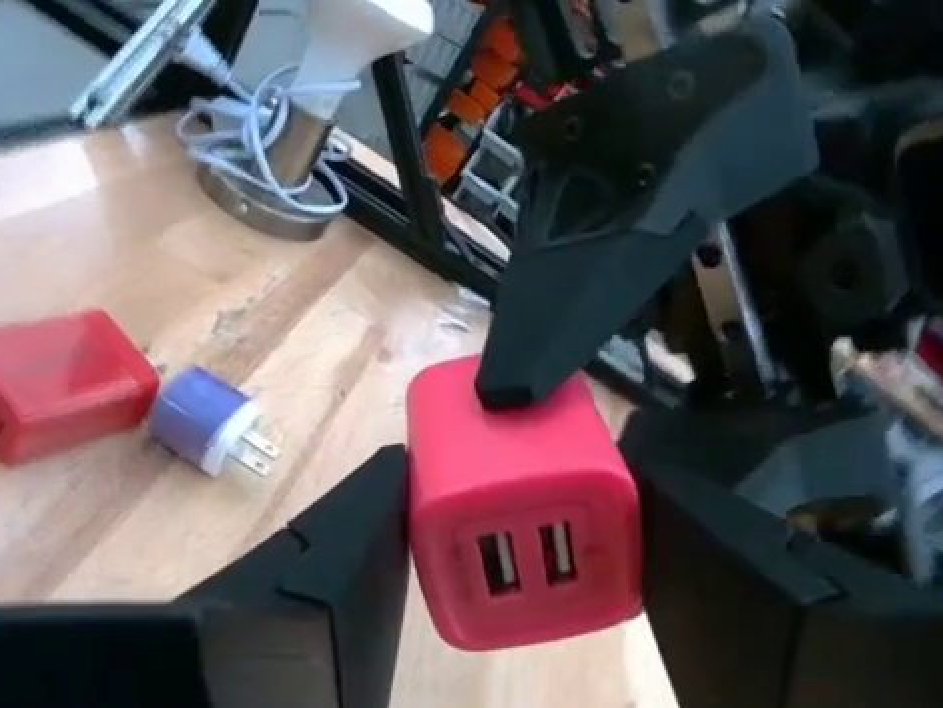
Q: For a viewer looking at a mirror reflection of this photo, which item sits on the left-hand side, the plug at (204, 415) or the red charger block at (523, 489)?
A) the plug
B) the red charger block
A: B) the red charger block
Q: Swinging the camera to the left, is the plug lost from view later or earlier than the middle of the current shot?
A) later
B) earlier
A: A) later
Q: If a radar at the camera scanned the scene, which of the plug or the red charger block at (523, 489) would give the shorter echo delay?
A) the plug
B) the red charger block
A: B) the red charger block
